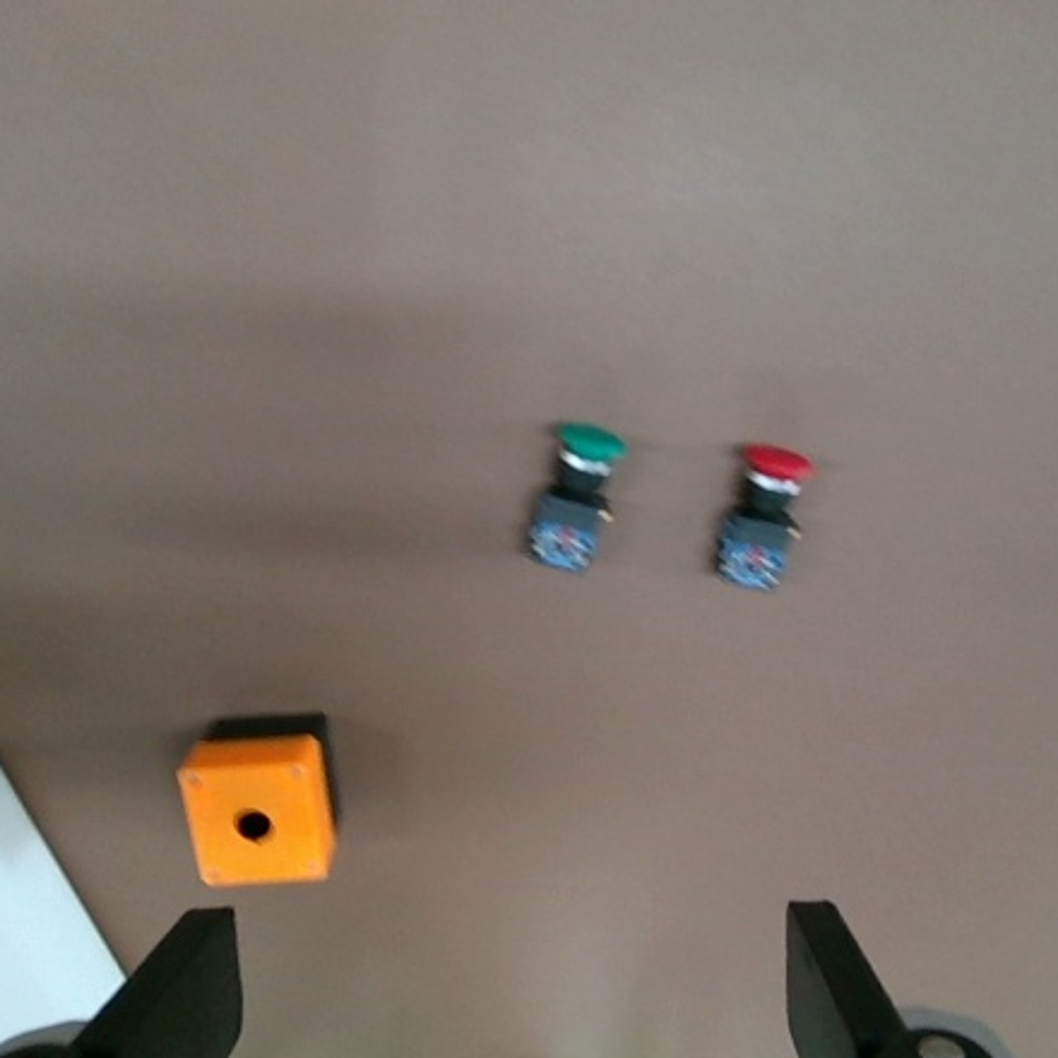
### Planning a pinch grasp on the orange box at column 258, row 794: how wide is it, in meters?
0.086 m.

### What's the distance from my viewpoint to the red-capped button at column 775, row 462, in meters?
0.523 m.

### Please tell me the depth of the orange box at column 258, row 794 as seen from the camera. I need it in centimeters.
53.3 cm.

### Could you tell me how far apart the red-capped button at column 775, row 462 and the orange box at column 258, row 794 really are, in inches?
13.8 in.

